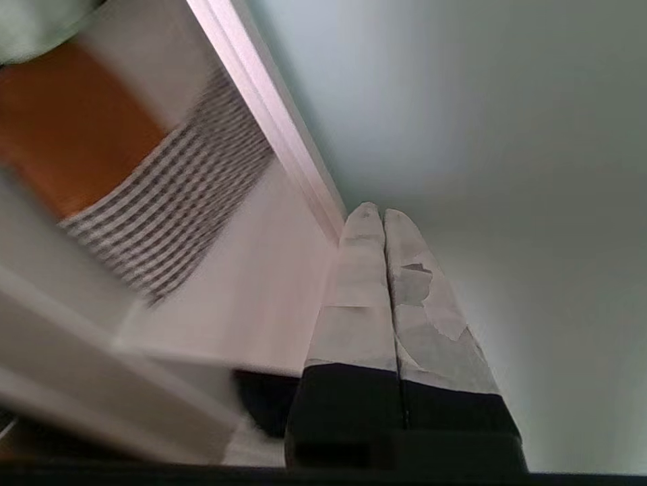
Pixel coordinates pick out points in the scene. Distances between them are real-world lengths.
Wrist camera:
The segment joining the spot at pixel (3, 144) and the spot at pixel (88, 322) has a length of 31.2 centimeters.
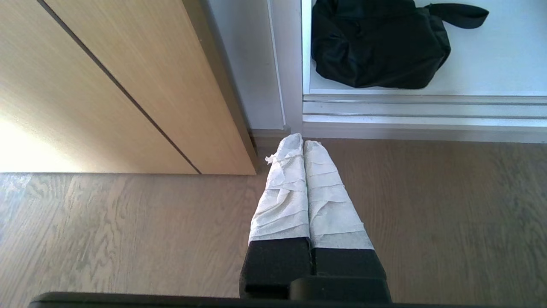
The segment joining the wood floor at pixel (448, 214) and the spot at pixel (67, 203) has a length of 104.2 centimeters.
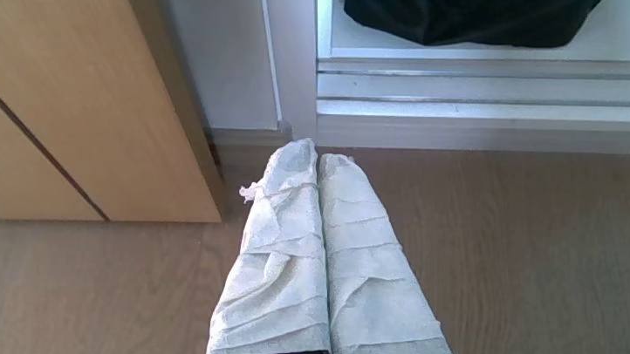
The segment joining the spot at pixel (619, 140) and the spot at pixel (215, 262) has a length of 56.3 centimeters.
